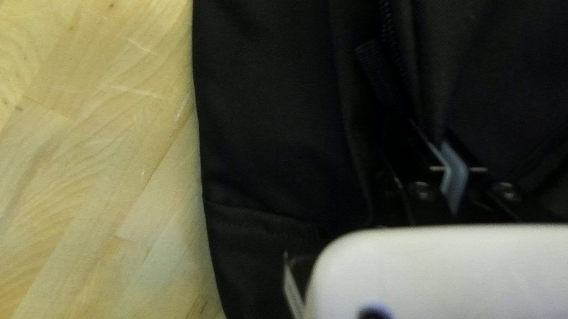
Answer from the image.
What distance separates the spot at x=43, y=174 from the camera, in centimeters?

Roughly 21.4 centimeters.

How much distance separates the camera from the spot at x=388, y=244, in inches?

Roughly 3.5 inches.

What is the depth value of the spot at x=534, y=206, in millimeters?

Roughly 117 millimeters.

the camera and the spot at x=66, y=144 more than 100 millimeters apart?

Yes.

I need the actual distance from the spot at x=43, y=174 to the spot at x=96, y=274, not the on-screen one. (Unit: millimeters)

Roughly 78 millimeters.

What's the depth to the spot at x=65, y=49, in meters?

Roughly 0.199 meters.

